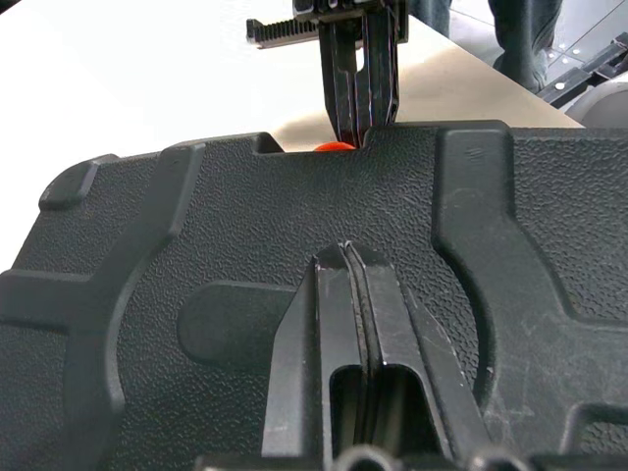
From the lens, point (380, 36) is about 15.3 cm away.
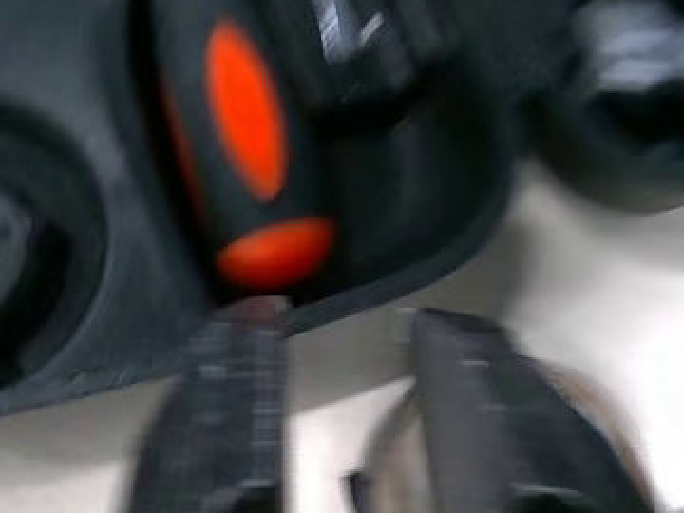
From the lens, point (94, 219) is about 13.5 cm away.
